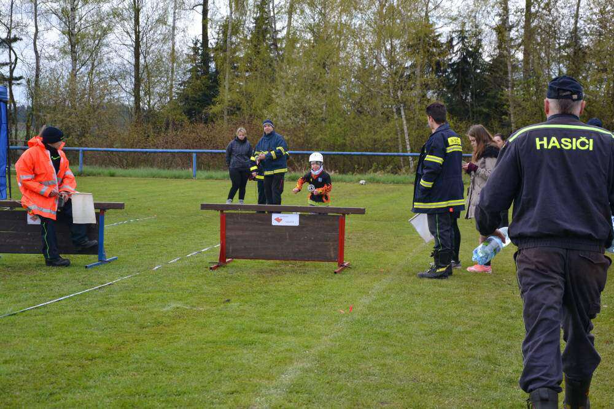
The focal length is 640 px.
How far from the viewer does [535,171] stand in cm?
349

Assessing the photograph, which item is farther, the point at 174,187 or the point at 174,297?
the point at 174,187

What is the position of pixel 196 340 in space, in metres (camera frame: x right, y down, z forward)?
(-0.91, 1.12, 5.30)

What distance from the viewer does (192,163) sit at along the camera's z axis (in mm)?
28203

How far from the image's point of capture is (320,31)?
36.7 metres

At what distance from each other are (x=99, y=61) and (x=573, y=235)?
136 ft

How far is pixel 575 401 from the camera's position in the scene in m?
3.68

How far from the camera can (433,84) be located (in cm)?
3338

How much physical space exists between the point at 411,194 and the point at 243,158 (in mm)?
7507

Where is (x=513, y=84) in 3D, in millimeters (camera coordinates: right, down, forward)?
(10437, -6048, 32531)

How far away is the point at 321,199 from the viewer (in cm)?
1083

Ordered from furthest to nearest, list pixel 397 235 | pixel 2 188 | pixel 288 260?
pixel 2 188 > pixel 397 235 > pixel 288 260

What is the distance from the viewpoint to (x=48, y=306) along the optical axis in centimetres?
640

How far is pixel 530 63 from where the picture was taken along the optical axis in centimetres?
3173

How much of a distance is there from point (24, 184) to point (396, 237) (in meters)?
6.47

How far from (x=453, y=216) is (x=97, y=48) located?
122 ft

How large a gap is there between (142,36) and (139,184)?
22.1 meters

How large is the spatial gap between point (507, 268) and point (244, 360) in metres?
5.23

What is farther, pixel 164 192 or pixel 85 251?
pixel 164 192

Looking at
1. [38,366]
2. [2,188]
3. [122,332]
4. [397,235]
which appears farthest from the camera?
[2,188]

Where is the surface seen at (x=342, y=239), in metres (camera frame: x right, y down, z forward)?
(0.47, 0.46, 8.51)

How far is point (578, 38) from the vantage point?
30.8 meters
